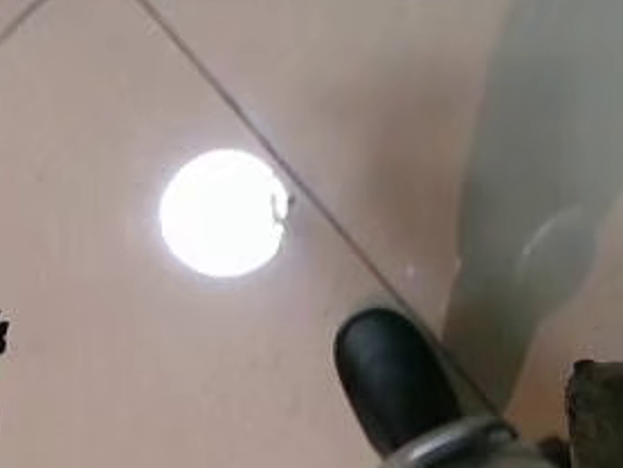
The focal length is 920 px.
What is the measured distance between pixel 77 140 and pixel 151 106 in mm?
62

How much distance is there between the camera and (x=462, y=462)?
1.095ft

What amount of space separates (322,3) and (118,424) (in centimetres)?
34.7

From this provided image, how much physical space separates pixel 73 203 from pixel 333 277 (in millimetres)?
203

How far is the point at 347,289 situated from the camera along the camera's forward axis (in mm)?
678

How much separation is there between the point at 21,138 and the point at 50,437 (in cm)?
23.2

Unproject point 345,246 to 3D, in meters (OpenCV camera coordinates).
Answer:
(0.023, 0.010, 0.676)

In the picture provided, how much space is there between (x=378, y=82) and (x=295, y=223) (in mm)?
117

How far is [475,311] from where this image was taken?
0.683 metres

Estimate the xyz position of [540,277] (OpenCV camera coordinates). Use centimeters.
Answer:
(16.2, 3.2, 67.7)

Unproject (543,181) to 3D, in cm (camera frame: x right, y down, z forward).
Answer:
(16.1, -3.6, 66.9)

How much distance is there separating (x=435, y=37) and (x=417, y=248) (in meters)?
0.150

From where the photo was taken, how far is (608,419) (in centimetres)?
9.5

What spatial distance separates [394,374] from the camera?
63.8 cm

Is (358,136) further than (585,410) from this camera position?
Yes

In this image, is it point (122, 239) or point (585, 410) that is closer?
point (585, 410)

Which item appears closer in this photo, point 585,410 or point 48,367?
point 585,410

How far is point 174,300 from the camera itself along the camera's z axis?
0.679m

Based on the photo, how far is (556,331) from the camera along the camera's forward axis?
0.681m

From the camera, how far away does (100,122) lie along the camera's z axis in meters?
0.677

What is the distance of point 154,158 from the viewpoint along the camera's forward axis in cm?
67.8
